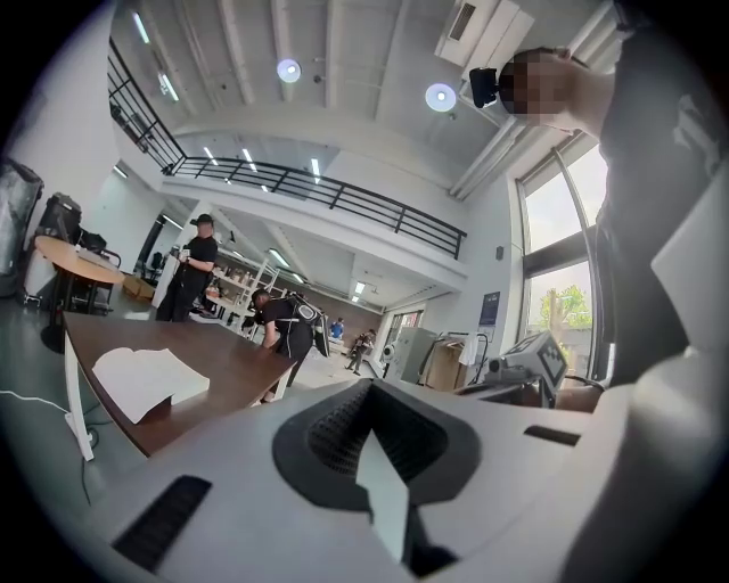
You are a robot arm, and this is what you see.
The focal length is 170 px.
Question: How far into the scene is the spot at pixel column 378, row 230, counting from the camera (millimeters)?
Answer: It's 2641 millimeters away.

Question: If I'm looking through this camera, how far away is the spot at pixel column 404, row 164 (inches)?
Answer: Roughly 133.3 inches.

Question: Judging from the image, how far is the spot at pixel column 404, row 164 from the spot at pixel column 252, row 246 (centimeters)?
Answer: ~493.4 centimeters

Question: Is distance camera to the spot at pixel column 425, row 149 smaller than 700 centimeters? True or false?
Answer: True.

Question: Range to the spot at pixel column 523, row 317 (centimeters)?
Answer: Its depth is about 159.5 centimeters.

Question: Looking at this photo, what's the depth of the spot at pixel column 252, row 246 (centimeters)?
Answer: 478.8 centimeters from the camera.

